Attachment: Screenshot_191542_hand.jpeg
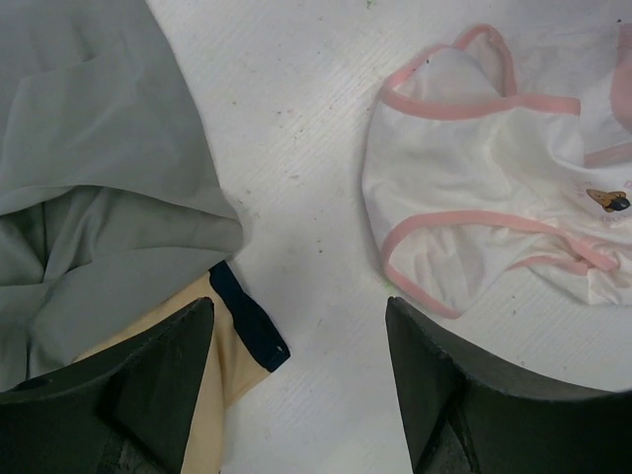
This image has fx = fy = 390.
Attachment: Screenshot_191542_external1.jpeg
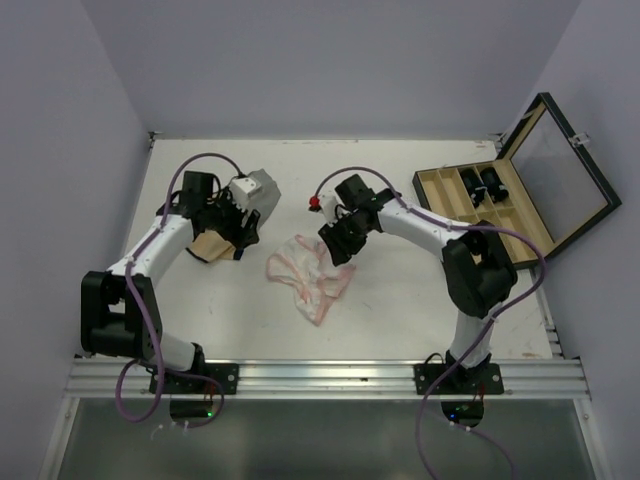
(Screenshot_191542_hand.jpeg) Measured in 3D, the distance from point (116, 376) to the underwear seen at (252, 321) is 159 mm.
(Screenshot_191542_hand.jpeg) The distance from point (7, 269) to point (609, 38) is 394 mm.
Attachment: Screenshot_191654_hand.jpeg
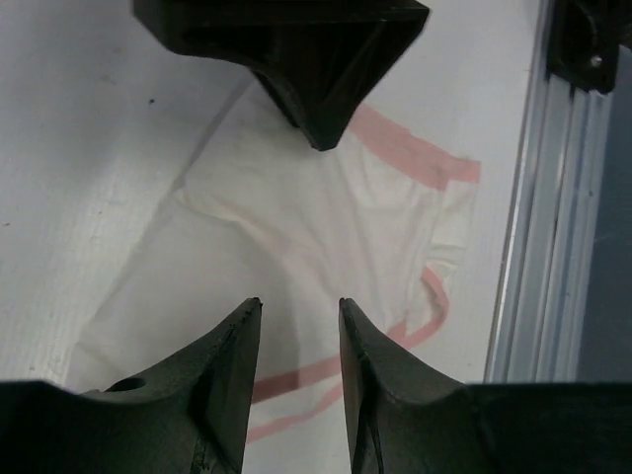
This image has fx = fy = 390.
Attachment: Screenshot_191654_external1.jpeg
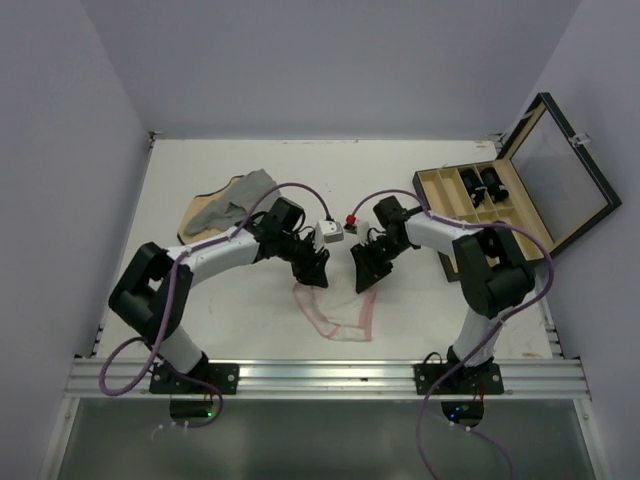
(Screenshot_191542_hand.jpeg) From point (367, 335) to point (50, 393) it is 204 mm.
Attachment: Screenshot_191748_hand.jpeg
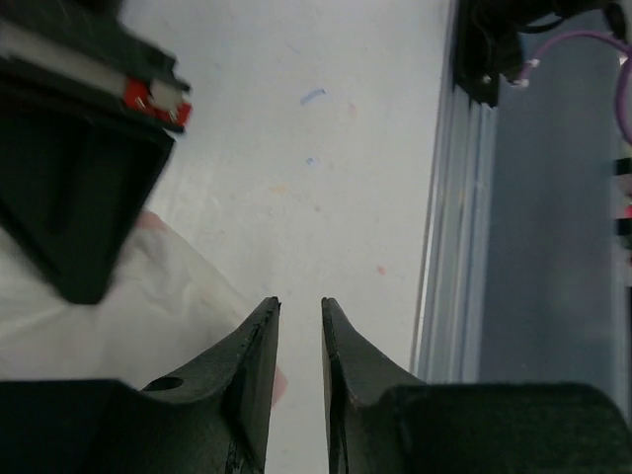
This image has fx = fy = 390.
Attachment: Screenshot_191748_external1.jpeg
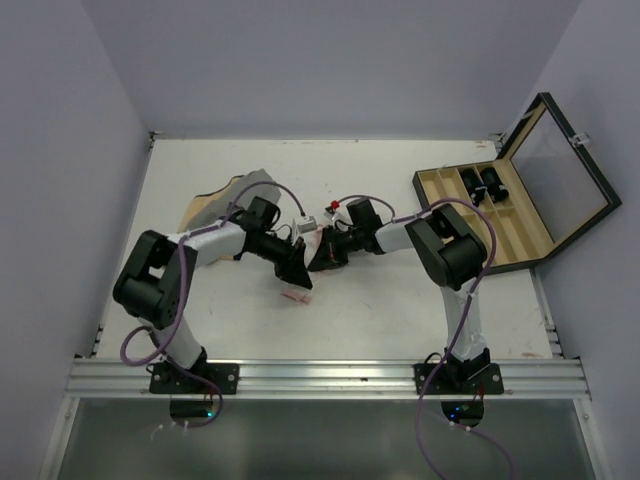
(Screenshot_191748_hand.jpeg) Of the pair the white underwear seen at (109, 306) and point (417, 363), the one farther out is point (417, 363).
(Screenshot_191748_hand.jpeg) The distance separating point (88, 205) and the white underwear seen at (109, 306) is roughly 53 mm.
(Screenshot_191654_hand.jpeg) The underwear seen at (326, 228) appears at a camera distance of 225 mm.
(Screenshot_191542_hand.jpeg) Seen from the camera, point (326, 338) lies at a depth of 247 mm.
